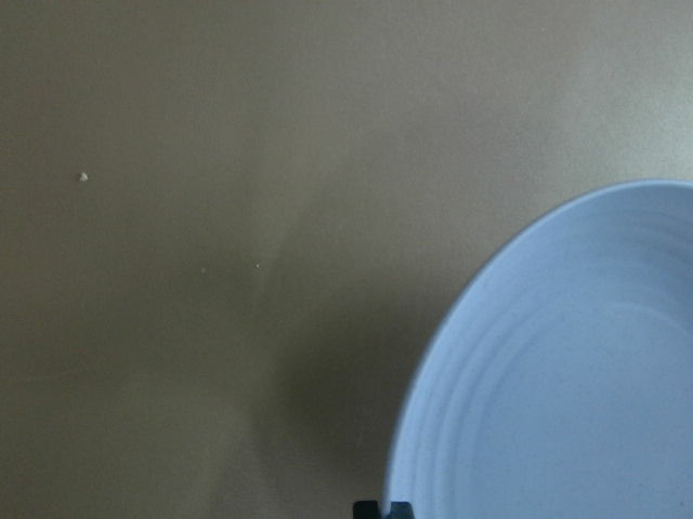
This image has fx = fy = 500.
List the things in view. A light blue round dish with ridged rings, a plain brownish-grey surface with a few tiny pale specks, and two small dark tips at the bottom edge.
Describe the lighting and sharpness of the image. Dim and slightly soft, brighter at upper right
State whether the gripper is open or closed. Can't tell; only small dark tips are visible
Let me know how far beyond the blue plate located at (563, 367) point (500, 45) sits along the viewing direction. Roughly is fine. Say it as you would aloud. five centimetres
